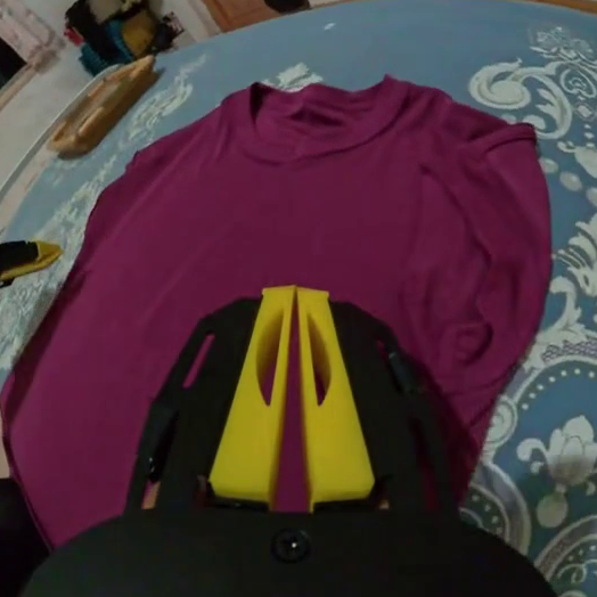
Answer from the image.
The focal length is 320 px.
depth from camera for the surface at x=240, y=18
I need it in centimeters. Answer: 275.2 centimeters or so.
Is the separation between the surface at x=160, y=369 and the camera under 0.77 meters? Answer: Yes.
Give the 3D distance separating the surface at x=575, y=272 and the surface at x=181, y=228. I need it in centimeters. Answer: Roughly 52.3 centimeters in a straight line.
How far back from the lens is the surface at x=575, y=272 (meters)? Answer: Looks like 0.233 meters.
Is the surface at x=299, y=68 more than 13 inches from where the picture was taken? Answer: Yes.
